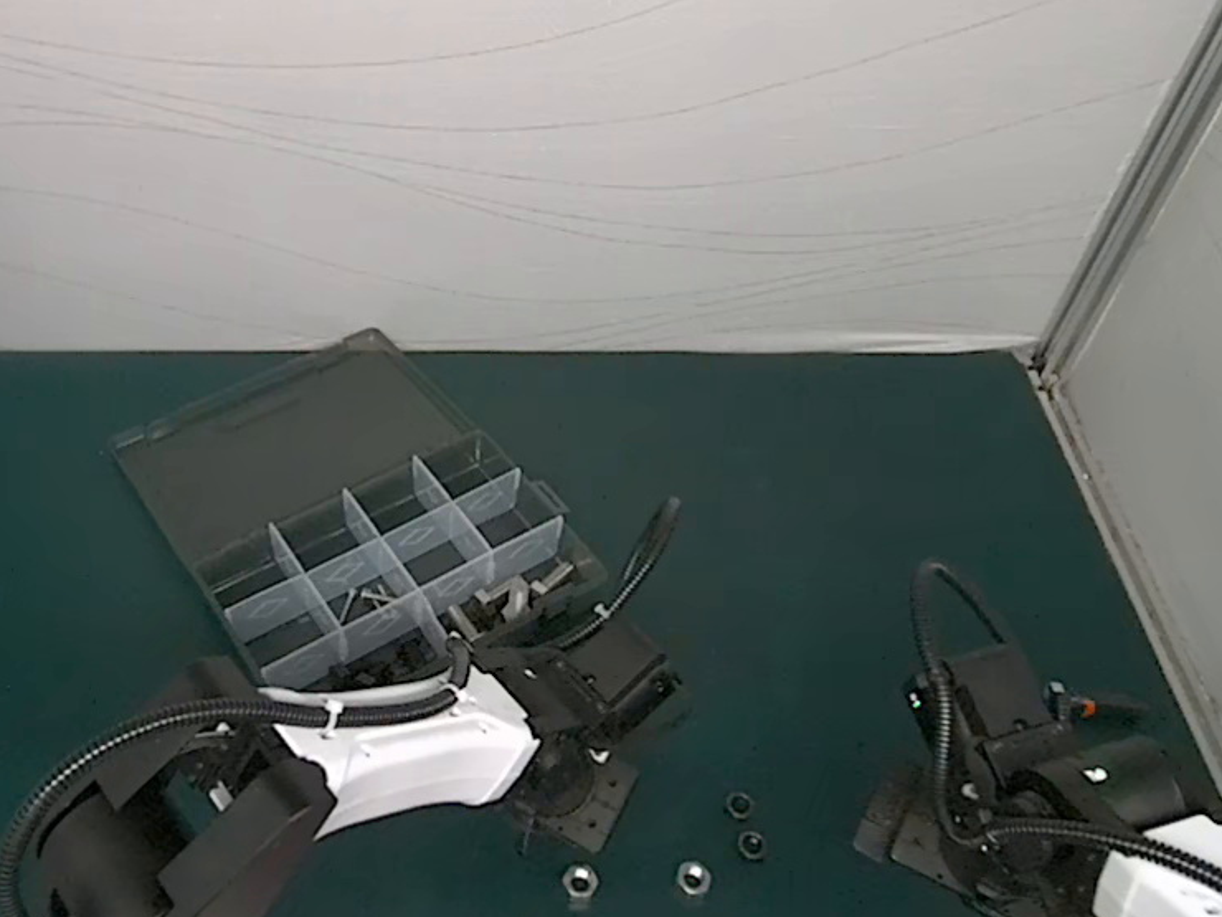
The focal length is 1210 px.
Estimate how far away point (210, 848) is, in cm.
49.8
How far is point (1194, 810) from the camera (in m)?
0.559
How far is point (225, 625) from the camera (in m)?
0.994
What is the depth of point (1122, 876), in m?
0.551
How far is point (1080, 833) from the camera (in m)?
0.563
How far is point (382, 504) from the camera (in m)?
1.105
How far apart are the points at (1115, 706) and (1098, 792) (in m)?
0.465
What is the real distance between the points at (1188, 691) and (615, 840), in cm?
58.9
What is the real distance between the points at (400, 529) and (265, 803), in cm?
54.7
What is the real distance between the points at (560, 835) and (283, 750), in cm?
36.2
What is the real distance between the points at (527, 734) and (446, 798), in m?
0.061
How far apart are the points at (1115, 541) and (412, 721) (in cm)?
87.4
